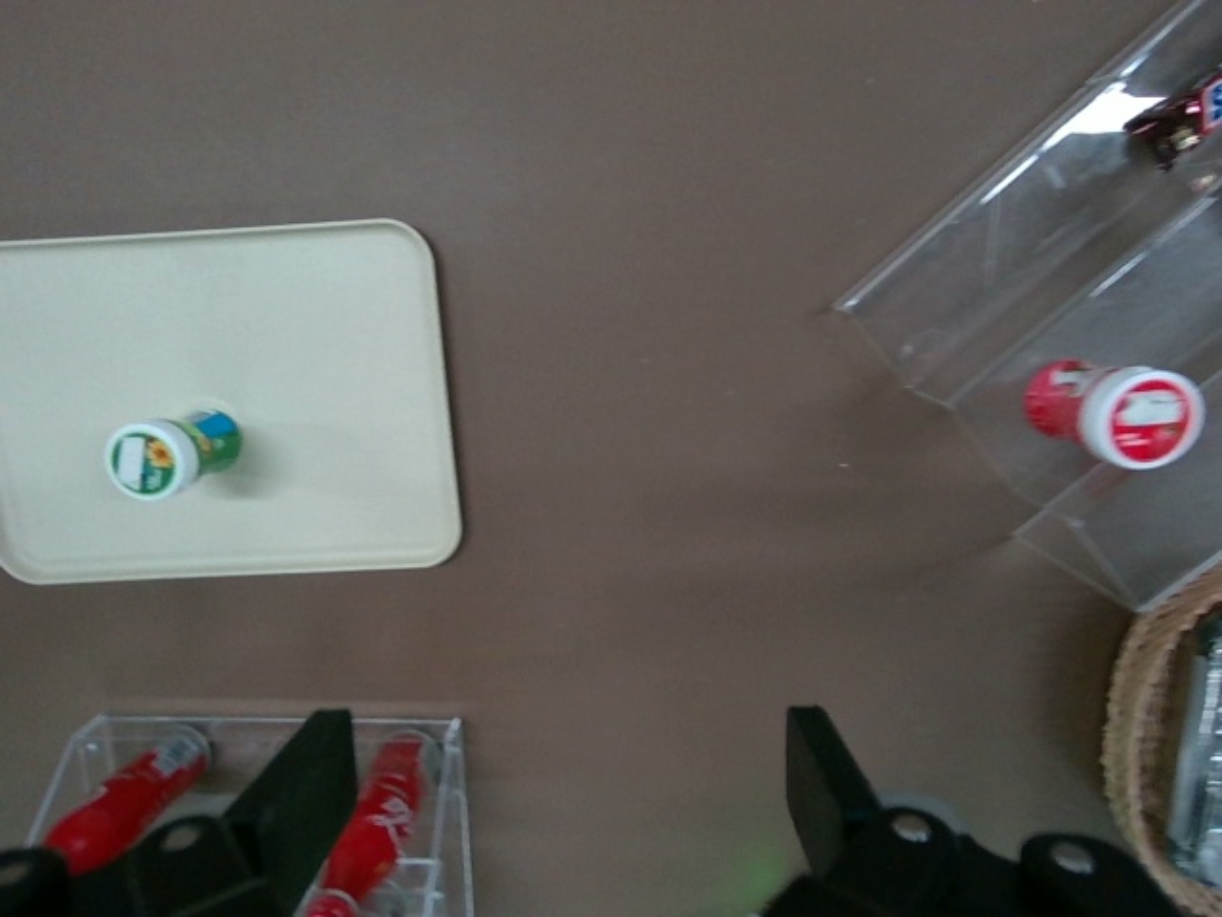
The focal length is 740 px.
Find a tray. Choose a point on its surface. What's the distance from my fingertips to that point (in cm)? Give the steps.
Where the fingertips would meet: at (573, 712), depth ≈ 15.5 cm
Tray: at (327, 363), depth ≈ 56.1 cm
Forward = object depth - fingertip depth = 56.1 - 15.5 = 40.6 cm
Right of the fingertips ≈ -21.4 cm
Down from the fingertips ≈ -12.7 cm
Distance = √(forward² + right² + down²) = √(40.6² + (-21.4)² + (-12.7)²) = 47.6 cm
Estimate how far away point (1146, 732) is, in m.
0.568
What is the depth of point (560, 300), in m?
0.550
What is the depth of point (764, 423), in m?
0.568
